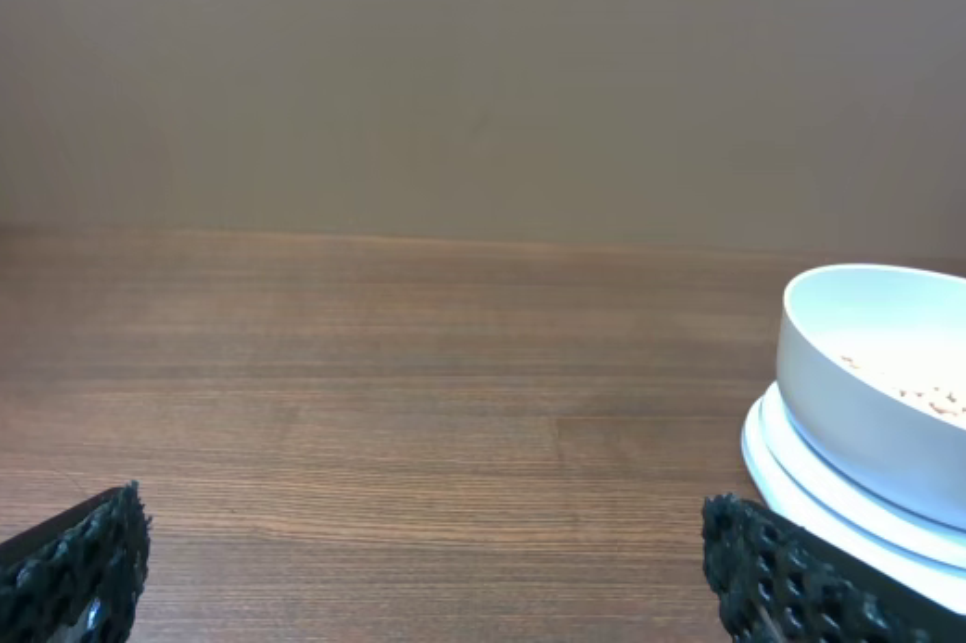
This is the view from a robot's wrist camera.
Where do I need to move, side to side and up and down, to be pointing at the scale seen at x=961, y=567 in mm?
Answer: 225 to the right, 142 down
